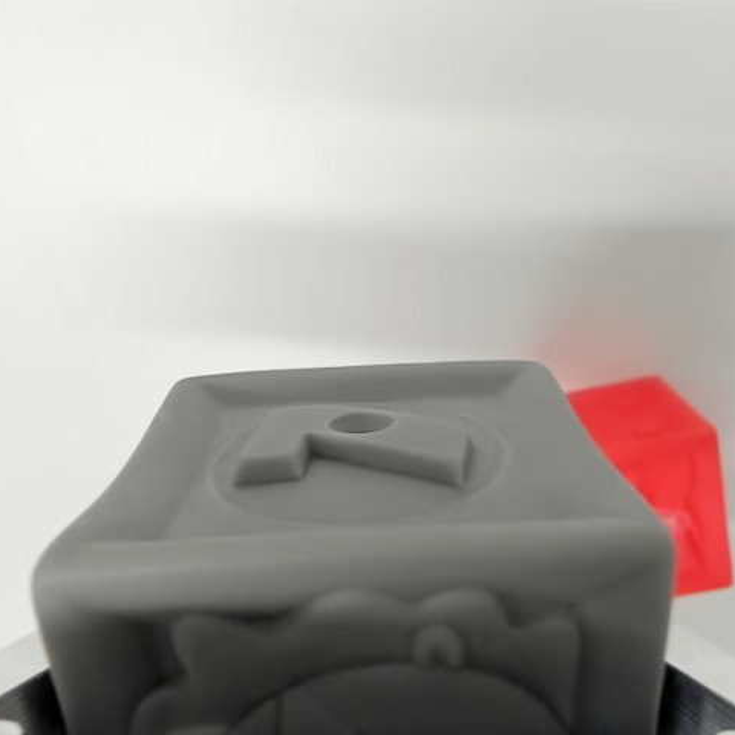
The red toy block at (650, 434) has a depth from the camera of 24 centimetres.
